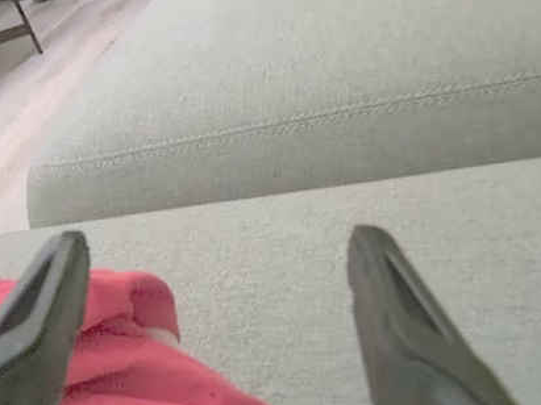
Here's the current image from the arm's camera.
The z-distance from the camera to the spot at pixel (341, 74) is 51cm.
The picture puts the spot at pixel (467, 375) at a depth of 8cm.
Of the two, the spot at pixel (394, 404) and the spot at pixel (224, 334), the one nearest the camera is the spot at pixel (394, 404).
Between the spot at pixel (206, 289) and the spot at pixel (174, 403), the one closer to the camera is the spot at pixel (174, 403).
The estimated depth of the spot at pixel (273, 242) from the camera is 31cm.
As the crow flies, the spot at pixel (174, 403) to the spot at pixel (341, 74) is 40cm.
